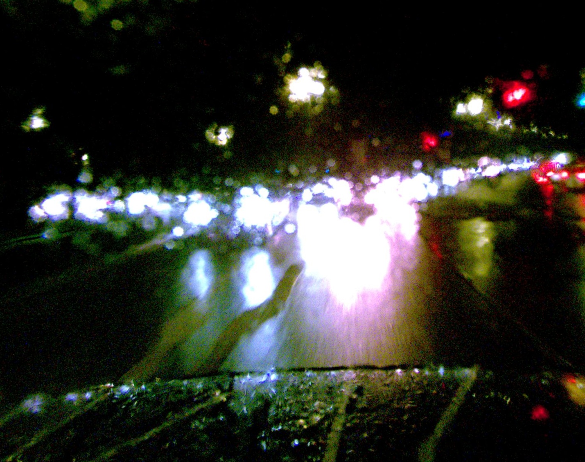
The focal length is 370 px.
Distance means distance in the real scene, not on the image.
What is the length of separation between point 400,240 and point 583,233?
15.1 feet

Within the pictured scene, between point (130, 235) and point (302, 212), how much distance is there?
781 centimetres

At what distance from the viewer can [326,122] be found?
7274 centimetres

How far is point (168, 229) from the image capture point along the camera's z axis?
12.0 meters

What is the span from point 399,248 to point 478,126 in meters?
6.00

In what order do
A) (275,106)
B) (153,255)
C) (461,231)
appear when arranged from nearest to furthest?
1. (153,255)
2. (461,231)
3. (275,106)

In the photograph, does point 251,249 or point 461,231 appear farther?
point 461,231

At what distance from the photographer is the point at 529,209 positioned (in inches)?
437

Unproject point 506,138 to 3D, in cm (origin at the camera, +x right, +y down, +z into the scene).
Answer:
(689, -293, 1094)

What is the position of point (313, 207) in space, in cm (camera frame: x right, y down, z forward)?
(128, -139, 2236)

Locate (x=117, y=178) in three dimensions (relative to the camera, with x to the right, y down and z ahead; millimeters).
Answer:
(-30999, -9713, 71929)

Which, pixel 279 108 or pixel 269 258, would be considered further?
pixel 279 108

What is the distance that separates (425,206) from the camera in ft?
51.4

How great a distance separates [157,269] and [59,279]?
4.94ft

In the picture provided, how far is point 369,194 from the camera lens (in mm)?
15811

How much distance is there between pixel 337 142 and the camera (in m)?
64.9

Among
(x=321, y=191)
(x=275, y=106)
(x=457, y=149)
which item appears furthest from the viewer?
(x=275, y=106)

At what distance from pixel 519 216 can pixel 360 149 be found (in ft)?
119

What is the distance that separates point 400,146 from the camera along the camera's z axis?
245 ft

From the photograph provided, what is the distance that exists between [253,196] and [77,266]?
12.0ft

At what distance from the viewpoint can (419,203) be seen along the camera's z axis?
17096mm

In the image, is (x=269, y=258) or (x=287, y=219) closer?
(x=269, y=258)

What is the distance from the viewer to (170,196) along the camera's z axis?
34.2 meters
